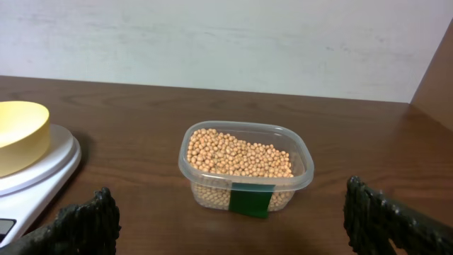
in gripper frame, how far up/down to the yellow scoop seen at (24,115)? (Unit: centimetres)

down: 4.4 cm

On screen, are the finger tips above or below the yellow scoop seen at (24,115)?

below

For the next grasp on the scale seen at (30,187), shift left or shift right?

left

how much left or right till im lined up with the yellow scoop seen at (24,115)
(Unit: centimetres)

left: 27.4 cm

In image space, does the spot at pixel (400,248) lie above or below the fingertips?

below

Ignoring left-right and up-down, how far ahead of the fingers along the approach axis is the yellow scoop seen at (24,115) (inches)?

8.4 in

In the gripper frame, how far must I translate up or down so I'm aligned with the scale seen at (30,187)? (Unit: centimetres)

down: 10.5 cm

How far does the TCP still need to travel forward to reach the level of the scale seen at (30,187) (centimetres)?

14.1 cm

